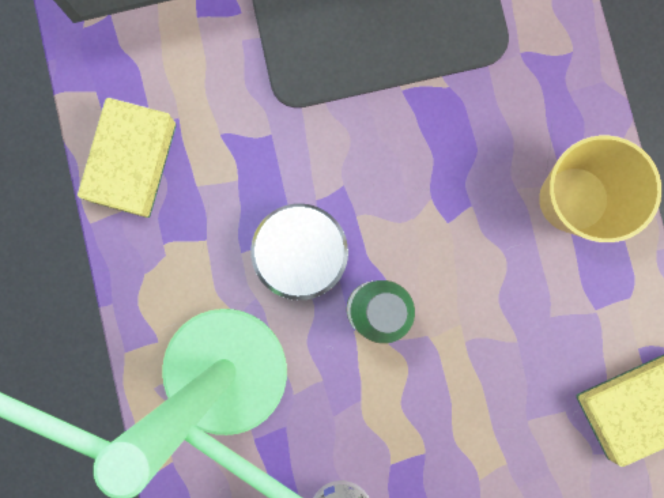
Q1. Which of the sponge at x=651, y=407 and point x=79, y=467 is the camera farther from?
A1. Point x=79, y=467.

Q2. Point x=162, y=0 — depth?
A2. 0.613m.

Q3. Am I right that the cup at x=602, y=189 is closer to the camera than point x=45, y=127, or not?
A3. Yes.

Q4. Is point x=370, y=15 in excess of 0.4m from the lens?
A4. Yes.

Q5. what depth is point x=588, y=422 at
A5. 0.729m.

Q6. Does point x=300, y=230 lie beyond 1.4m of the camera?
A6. No.

